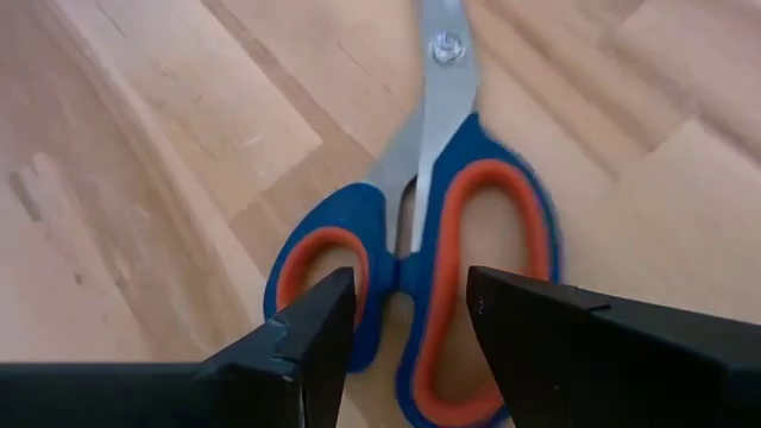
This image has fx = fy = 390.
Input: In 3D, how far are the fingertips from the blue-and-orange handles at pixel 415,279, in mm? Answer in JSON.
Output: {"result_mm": 11}
